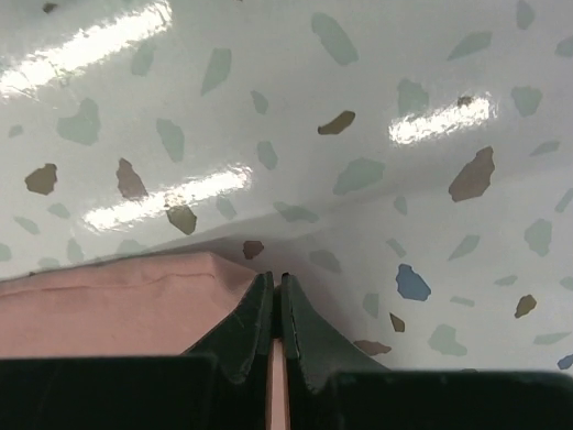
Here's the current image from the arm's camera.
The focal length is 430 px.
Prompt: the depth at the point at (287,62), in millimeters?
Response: Approx. 147 mm.

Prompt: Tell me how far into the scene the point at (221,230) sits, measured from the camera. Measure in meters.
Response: Approx. 0.184 m.

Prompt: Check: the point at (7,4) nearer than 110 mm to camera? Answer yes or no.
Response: No.

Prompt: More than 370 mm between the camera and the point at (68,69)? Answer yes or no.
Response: No.

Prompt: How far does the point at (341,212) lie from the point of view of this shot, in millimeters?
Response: Approx. 173 mm.

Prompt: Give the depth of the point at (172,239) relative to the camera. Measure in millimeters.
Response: Approx. 189 mm.

